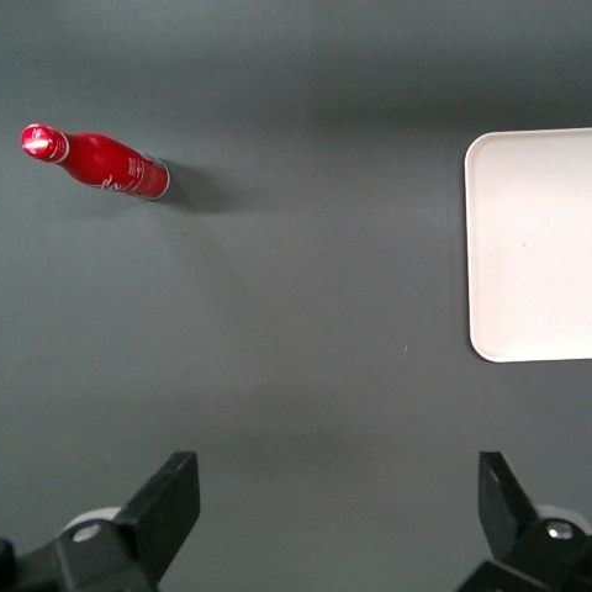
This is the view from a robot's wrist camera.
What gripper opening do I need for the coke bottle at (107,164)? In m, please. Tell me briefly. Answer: 0.052 m or so.
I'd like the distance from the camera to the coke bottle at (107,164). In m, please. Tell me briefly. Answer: About 0.451 m.
